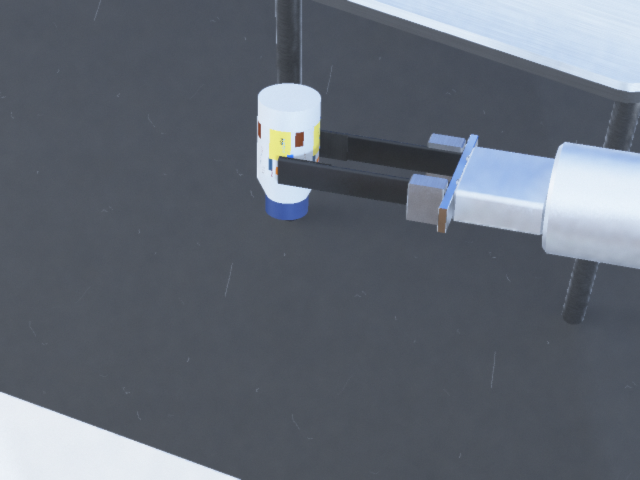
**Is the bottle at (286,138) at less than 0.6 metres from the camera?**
no

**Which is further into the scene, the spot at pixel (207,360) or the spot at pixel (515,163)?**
the spot at pixel (207,360)

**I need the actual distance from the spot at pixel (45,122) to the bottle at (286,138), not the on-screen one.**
about 1.14 metres

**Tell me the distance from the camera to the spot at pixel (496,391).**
about 1.98 metres

